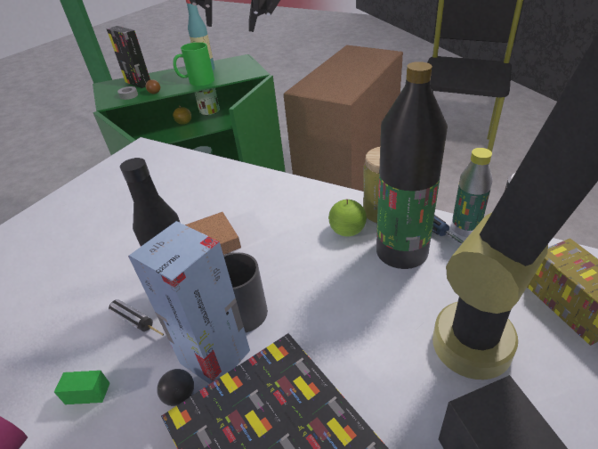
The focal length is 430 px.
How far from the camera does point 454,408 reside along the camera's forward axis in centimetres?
41.4

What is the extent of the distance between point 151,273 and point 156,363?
20.5cm

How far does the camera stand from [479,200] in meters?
0.671

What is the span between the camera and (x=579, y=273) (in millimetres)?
548

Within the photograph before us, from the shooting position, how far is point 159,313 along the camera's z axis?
0.510 m

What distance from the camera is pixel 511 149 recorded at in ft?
7.886

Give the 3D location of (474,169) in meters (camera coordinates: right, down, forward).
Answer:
(0.275, -0.086, 0.650)

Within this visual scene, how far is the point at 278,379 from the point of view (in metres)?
0.529

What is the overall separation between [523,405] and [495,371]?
0.104 metres

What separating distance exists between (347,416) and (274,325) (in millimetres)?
179

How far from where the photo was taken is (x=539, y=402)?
1.622 feet

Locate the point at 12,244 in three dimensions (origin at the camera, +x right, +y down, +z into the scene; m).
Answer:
(-0.513, 0.036, 0.817)

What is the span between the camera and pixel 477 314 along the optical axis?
481 millimetres

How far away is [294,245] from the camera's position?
29.41 inches

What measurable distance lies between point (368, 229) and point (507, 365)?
0.326 meters

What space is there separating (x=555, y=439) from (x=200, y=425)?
0.369 meters

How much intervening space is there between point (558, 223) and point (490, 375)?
0.785ft

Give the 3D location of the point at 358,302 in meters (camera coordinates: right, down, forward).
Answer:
(0.089, 0.117, 0.638)

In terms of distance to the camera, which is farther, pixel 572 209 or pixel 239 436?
pixel 239 436
